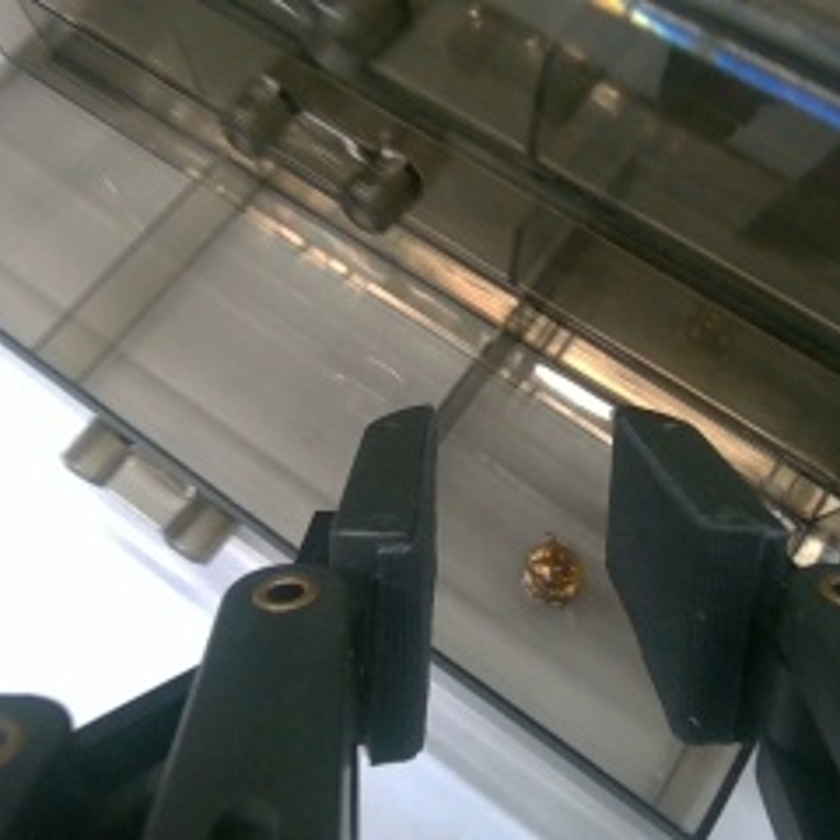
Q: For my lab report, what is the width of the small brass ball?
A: 0.5 in.
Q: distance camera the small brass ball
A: 5.9 in.
